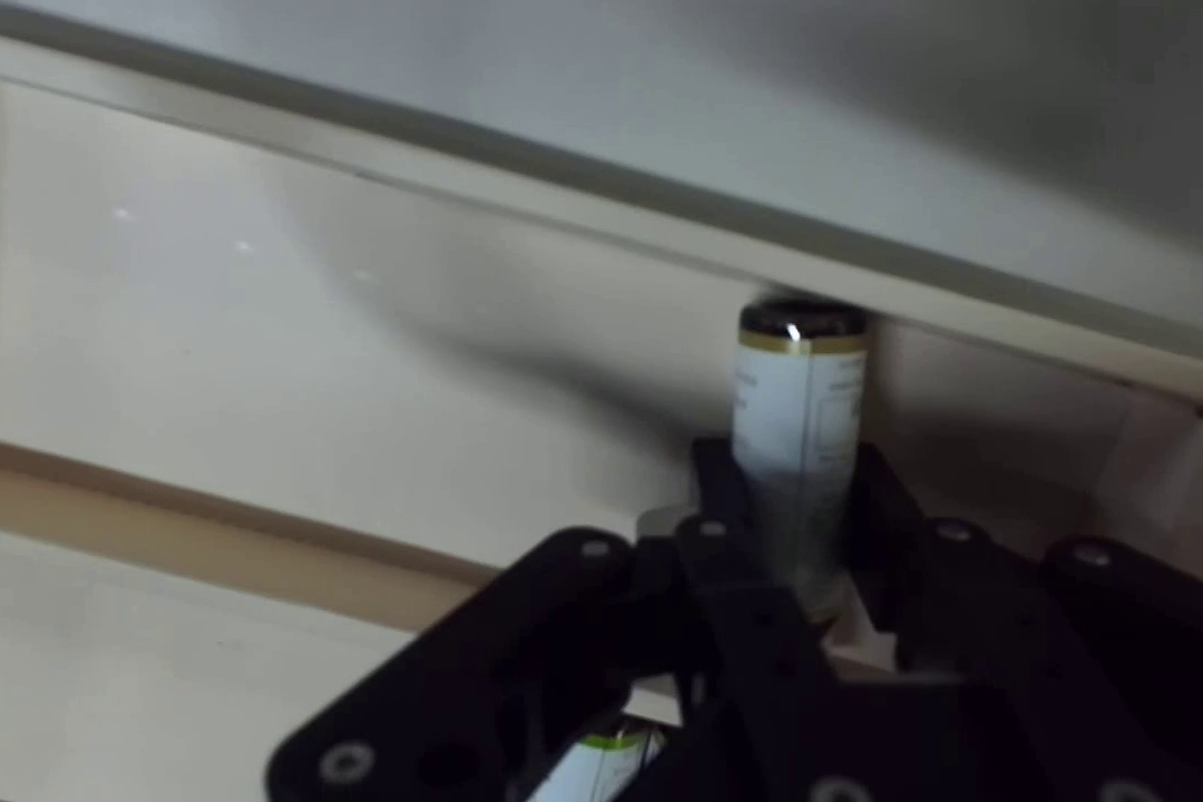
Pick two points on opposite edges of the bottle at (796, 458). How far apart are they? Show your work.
Physical size ≈ 2.3 cm
Opposite edges: (732, 453), (854, 464)
Apparent size = √((854 − 732)² + (464 − 453)²) = 122 px
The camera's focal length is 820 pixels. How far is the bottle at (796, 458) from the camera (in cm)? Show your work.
Depth = focal length × physical size ÷ apparent size = 820 × 2.3 ÷ 122 = 15.5 cm
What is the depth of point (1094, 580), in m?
0.115
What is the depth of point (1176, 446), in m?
0.157
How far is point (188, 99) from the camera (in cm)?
14.9
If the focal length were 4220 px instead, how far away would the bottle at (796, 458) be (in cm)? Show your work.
Depth = focal length × physical size ÷ apparent size = 4220 × 2.3 ÷ 122 = 79.6 cm
